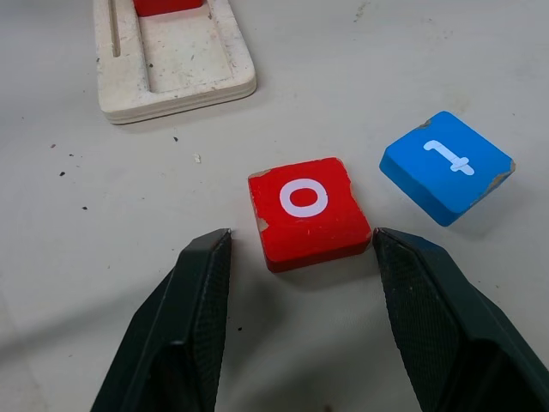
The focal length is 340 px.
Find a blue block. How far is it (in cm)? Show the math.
Pixel: (443, 163)
Opposite edges: (411, 132), (482, 198)
Apparent size = √((482 - 411)² + (198 - 132)²) = 97 px
Physical size ≈ 3.3 cm
Distance = focal length · physical size / apparent size = 340 · 3.3 / 97 = 11.6 cm
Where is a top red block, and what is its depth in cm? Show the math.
Pixel: (311, 221)
Opposite edges: (257, 224), (355, 202)
Apparent size = √((355 - 257)² + (224 - 202)²) = 100 px
Physical size ≈ 3.1 cm
Distance = focal length · physical size / apparent size = 340 · 3.1 / 100 = 10.5 cm
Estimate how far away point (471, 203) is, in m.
0.107
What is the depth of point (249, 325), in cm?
9.8
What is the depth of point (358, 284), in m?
0.104
